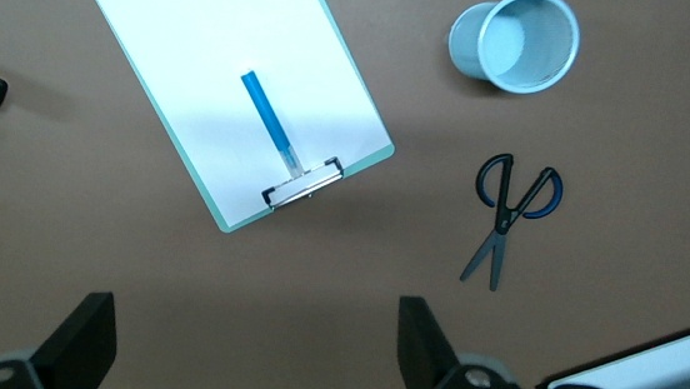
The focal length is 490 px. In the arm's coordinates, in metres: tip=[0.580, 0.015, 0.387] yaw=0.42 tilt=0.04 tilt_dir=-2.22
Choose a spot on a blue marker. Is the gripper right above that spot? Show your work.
Blue marker: pixel (274, 129)
Where the gripper would land: (290, 140)
Error right in the image ≈ -0.018 m
Error up in the image ≈ 0.014 m
Image right, in the arm's axes = (cos(yaw), sin(yaw)) = (cos(0.42), sin(0.42)) = (0.913, 0.408)
Image up, in the arm's axes = (-sin(yaw), cos(yaw)) = (-0.408, 0.913)
Move = error right * image right + error up * image up = -0.018 * (0.913, 0.408) + 0.014 * (-0.408, 0.913) = (-0.022, 0.005) m
Target = tip + move = (0.580, 0.015) + (-0.022, 0.005) = (0.558, 0.020) m
Length of the move = sqrt((-0.022)^2 + 0.005^2) = 0.023 m
Lined up (within 0.02 m)? 0.023 >= 0.02, so no
